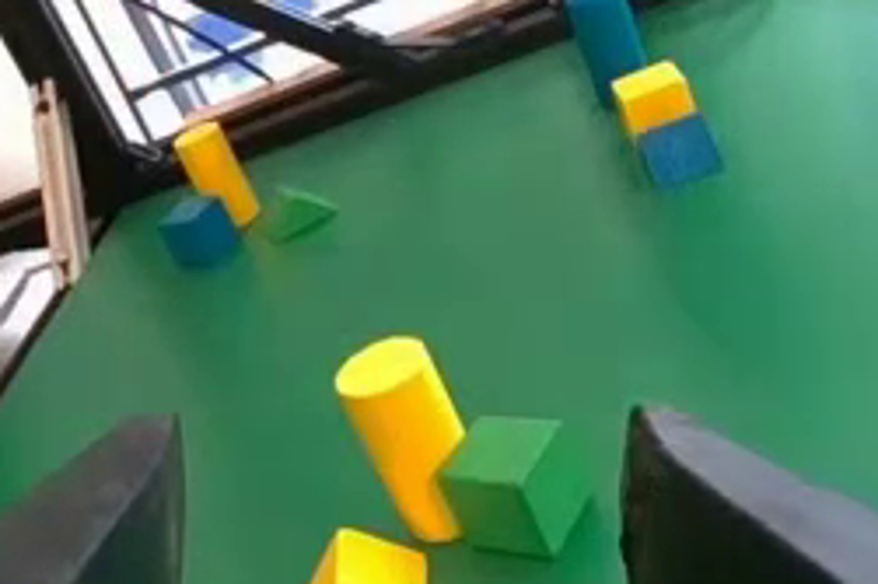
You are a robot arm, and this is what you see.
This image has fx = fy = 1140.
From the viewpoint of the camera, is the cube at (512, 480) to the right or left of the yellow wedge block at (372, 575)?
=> Right
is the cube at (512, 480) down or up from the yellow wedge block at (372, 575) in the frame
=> Up
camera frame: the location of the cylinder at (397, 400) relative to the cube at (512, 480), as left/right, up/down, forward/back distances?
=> 3.2 centimetres to the left, then 2.1 centimetres up, then 1.5 centimetres forward
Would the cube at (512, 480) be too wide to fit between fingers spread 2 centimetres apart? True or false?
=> True
